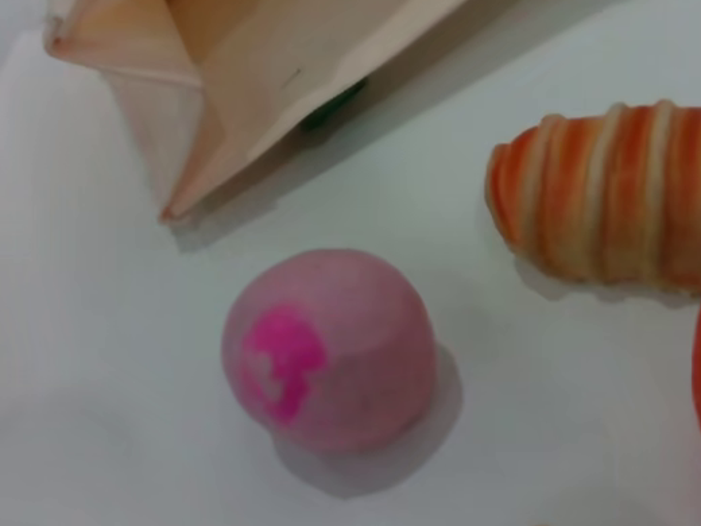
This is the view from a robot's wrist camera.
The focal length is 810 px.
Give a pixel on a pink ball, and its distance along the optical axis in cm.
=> (329, 351), 22.2cm
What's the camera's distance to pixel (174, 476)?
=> 27.2cm
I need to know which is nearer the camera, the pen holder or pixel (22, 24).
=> There isn't a pen holder in this view.
